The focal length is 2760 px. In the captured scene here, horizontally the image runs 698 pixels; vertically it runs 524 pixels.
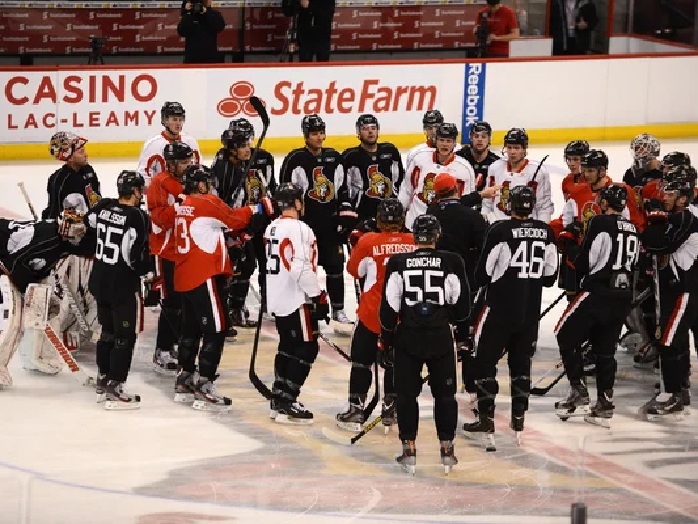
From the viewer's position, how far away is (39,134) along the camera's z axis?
31.2 metres

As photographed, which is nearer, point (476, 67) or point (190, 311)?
point (190, 311)

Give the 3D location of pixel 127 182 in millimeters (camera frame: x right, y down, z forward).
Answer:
(-1315, -471, 16414)

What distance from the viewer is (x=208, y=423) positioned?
16.4m

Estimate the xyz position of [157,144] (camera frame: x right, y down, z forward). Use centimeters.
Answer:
(-141, -86, 2038)

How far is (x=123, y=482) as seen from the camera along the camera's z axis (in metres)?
14.4

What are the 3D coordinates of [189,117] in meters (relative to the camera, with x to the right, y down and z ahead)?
(-1.88, -1.70, 32.46)

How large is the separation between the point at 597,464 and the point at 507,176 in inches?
311

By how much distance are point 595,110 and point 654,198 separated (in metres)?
18.1

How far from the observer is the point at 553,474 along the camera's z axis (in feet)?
48.6

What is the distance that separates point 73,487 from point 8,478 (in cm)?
41

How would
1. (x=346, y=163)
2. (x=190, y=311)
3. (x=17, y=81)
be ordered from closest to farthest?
(x=190, y=311)
(x=346, y=163)
(x=17, y=81)

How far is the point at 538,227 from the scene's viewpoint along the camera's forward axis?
1526 cm

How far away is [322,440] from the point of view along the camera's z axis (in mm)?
15913

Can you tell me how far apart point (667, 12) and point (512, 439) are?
29.4 metres

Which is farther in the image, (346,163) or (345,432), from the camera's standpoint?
(346,163)

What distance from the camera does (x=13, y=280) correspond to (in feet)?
57.5

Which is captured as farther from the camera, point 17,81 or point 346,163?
point 17,81

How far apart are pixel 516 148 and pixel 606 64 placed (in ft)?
56.6

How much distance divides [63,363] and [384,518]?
529 centimetres

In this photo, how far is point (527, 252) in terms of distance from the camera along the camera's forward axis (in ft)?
50.0

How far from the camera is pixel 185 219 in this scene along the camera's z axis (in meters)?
16.5

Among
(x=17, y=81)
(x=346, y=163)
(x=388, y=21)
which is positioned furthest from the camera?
(x=388, y=21)
